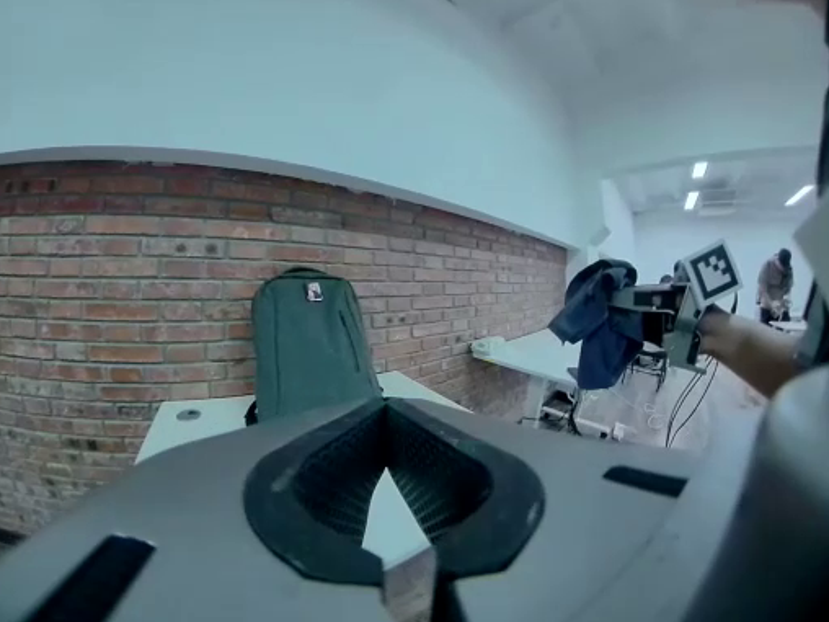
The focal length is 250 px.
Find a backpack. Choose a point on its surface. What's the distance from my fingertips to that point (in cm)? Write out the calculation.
Where the fingertips would meet: at (396, 394), depth: about 11.0 cm
Backpack: at (309, 337), depth: about 55.3 cm
Ahead = object depth - fingertip depth = 55.3 - 11.0 = 44.3 cm
Right of the fingertips: about -17.2 cm
Down from the fingertips: about 7.7 cm
Straight-line distance = sqrt(ahead^2 + right^2 + down^2) = sqrt(44.3^2 + (-17.2)^2 + 7.7^2) = 48.1 cm
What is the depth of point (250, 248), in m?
0.665
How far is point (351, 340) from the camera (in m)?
0.596
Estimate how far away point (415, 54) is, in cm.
74.7
